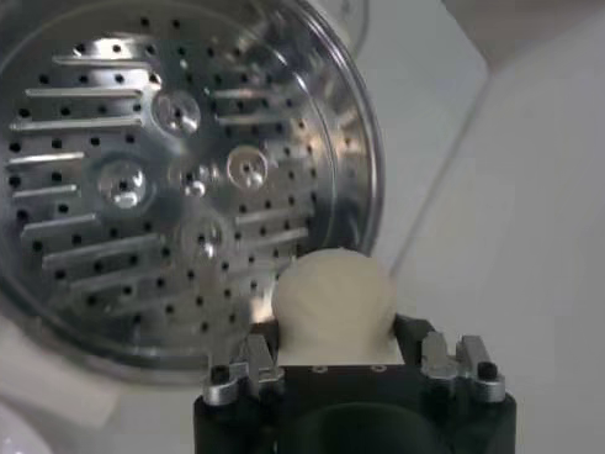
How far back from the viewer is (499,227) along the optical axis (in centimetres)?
53.2

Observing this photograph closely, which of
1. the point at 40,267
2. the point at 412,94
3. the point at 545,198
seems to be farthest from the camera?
the point at 412,94

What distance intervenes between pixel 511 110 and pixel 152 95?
0.573 m

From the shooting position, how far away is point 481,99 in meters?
0.731

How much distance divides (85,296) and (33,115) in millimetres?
134

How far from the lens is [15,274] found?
27.9 cm

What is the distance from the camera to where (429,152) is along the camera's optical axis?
2.195ft

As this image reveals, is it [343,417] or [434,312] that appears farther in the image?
[434,312]

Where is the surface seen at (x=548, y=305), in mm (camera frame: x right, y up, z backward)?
(267, -84, -423)

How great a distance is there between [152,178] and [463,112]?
0.583 m

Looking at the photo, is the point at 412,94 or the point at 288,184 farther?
the point at 412,94

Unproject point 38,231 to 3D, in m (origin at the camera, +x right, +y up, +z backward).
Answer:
(-0.185, -0.003, -0.293)

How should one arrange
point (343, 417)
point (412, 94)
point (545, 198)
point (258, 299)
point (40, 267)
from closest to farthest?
point (343, 417)
point (40, 267)
point (258, 299)
point (545, 198)
point (412, 94)

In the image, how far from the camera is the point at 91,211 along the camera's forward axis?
0.309 m

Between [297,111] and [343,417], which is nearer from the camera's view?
[343,417]

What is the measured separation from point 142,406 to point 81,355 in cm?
24.7

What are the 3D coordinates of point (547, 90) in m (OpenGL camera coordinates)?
(0.385, 0.214, -0.619)

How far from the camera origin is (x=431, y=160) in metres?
0.671

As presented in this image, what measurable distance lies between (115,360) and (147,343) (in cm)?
6.5

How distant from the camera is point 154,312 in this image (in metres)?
0.327

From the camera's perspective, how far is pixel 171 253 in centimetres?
33.5

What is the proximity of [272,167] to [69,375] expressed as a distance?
223 millimetres

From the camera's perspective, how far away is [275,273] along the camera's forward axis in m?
0.371
